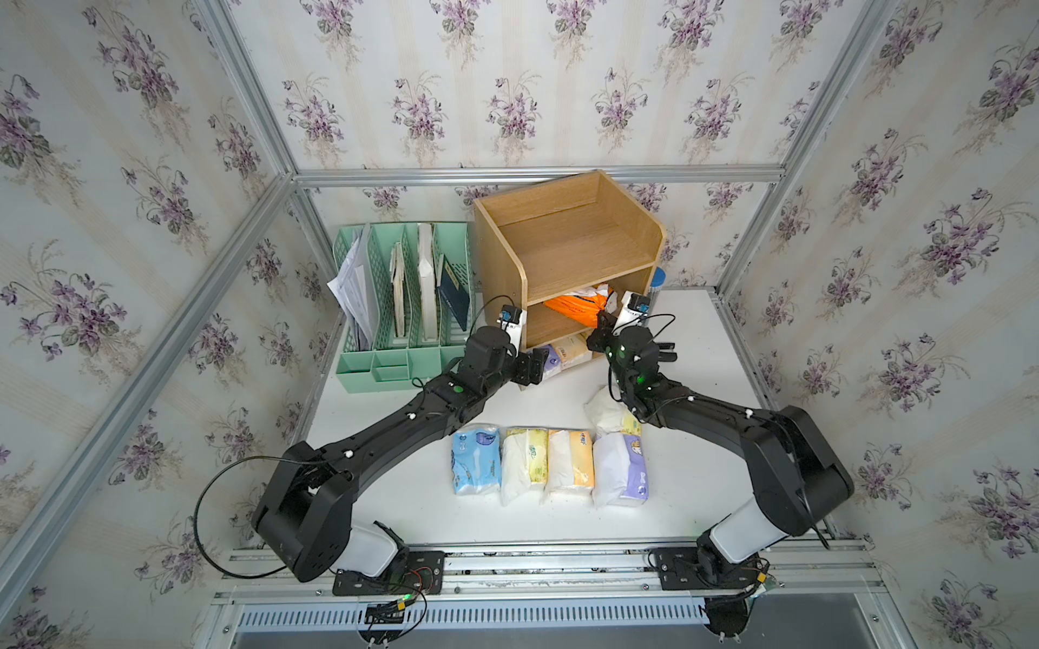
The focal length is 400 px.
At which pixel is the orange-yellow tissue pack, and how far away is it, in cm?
(569, 454), 84.1 cm
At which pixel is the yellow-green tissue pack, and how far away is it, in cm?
(523, 450), 84.7 cm
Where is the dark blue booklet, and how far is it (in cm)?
(453, 297), 104.1 cm
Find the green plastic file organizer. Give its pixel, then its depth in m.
(398, 287), 0.972 m
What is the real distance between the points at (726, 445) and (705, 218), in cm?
76.0
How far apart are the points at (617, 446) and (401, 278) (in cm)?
62.8
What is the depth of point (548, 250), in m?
0.865
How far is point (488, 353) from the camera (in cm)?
61.1
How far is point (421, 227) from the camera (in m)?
0.996
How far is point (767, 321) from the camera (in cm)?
108.2
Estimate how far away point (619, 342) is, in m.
0.688
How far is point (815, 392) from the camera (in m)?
0.910
